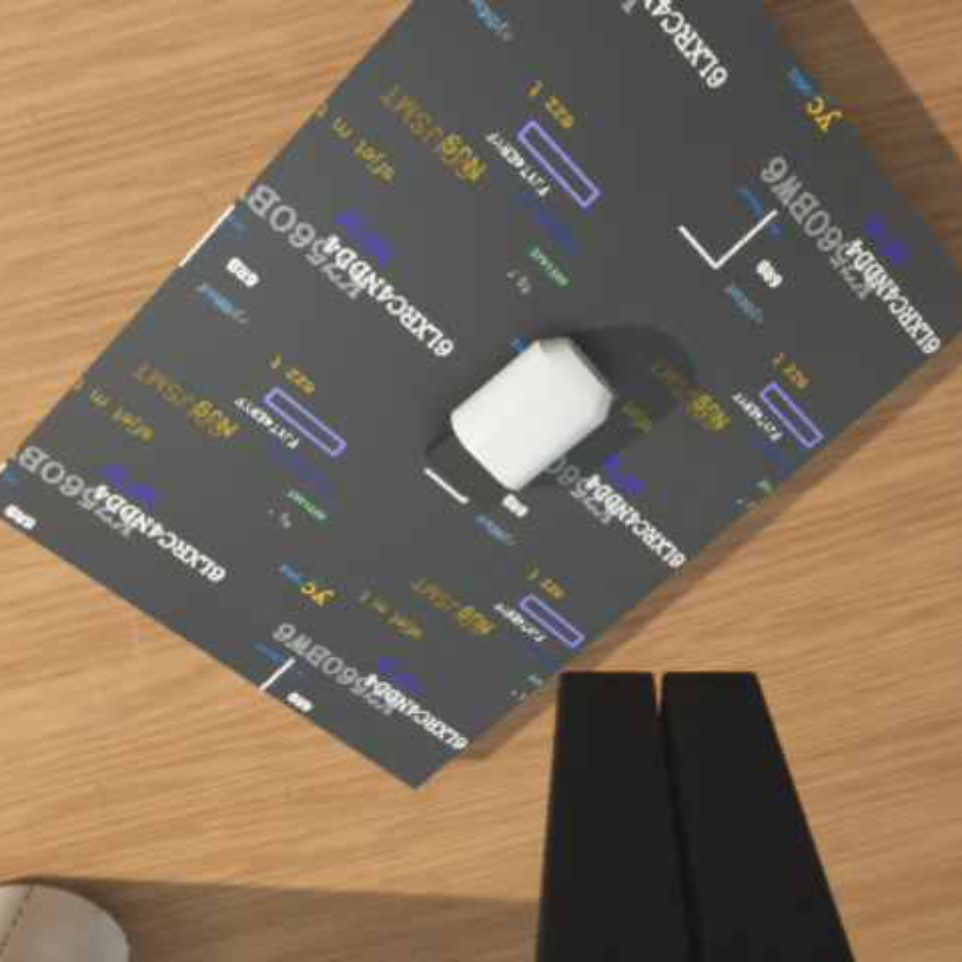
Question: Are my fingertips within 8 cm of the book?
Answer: no

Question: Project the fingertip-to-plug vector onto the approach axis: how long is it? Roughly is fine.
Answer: ~15 cm

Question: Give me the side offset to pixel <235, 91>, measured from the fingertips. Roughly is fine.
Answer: left: 9 cm

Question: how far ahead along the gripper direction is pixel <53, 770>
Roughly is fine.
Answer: ~16 cm

